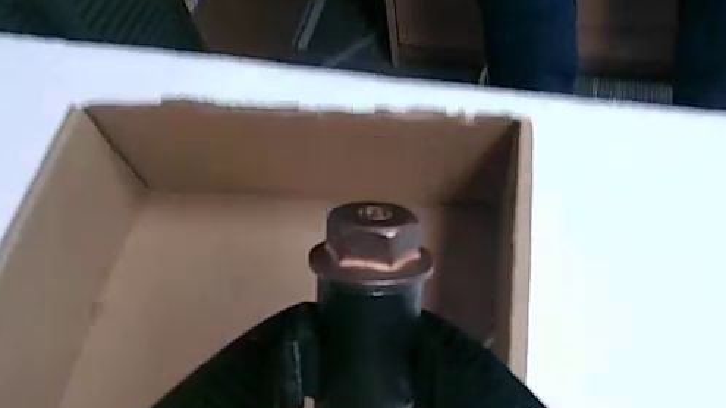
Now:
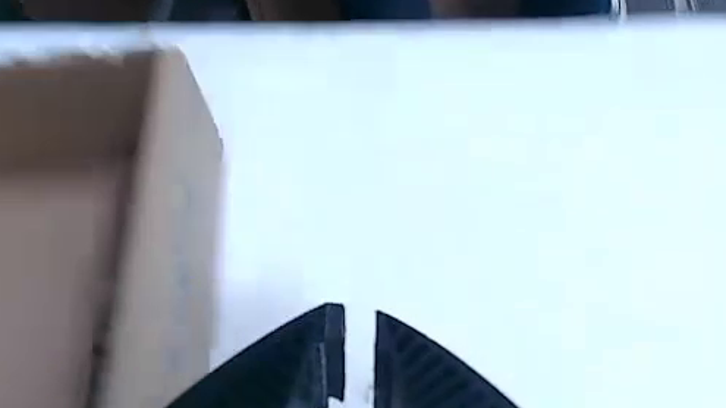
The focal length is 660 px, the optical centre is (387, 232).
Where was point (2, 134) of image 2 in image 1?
[336, 170]
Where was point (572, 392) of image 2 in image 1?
out of view
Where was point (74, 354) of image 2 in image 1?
hidden
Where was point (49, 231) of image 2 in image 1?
hidden
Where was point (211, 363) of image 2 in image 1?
hidden
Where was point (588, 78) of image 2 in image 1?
out of view
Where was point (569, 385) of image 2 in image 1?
out of view
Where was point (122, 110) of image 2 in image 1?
[454, 164]
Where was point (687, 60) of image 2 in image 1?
out of view
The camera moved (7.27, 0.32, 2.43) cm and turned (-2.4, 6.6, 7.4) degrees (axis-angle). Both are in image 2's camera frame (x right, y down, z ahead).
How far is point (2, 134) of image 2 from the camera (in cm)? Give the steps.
Match in image 1: (336, 170)
Lens distortion: small
Corrected for the turn = (336, 170) rotated by (2.4, -6.6, -7.4) degrees = (249, 153)
Disparity in x = 249 - 2 = 247 px
Pixels from centre = 249 - 387 = -138 px
Depth = (focal length * move right - pixels from centre * move ahead) / disparity = (660 * 7.27 - (-138) * 2.43) / 247 = (4798.2 - (-335.34)) / 247 = 5133.54 / 247 = 20.8 cm
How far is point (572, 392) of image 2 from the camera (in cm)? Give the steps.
Match in image 1: out of view, so can't triangulate
Depth: about 17.8 cm
